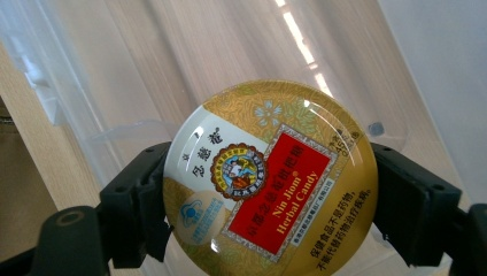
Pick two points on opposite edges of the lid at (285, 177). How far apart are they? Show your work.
Physical size ≈ 6.4 cm
Opposite edges: (164, 177), (377, 177)
Apparent size = 377 - 164 = 213 px
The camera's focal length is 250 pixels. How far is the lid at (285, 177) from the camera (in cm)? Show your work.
Depth = focal length × physical size / apparent size = 250 × 6.4 / 213 = 7.5 cm
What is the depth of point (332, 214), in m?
0.074
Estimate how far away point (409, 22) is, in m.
0.198
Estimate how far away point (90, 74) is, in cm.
18.9
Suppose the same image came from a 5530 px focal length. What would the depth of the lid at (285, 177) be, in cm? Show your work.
Depth = focal length × physical size / apparent size = 5530 × 6.4 / 213 = 166.2 cm
